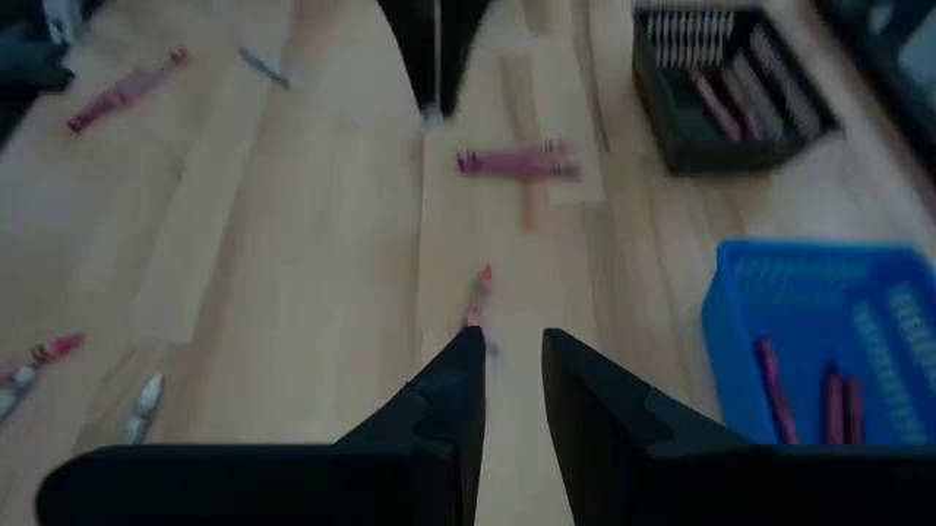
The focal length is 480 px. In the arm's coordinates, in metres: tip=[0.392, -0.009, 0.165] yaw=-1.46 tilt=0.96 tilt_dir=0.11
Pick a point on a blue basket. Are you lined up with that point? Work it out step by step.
Blue basket: pixel (837, 300)
Going straight down, the gripper lands at: (491, 483)
Error right in the picture ≈ 0.216 m
Error up in the picture ≈ 0.101 m
Picture right, in the arm's axes = (cos(yaw), sin(yaw)) = (cos(-1.46), sin(-1.46)) = (0.111, -0.994)
Picture up, in the arm's axes = (-sin(yaw), cos(yaw)) = (0.994, 0.111)
Move = error right × picture right + error up × picture up = 0.216 × (0.111, -0.994) + 0.101 × (0.994, 0.111) = (0.124, -0.203) m
Goal = tip + move = (0.392, -0.009) + (0.124, -0.203) = (0.516, -0.212) m
Distance to move = √(0.124² + (-0.203)²) = 0.238 m
Lined up (within 0.02 m)? 0.238 ≥ 0.02, so no
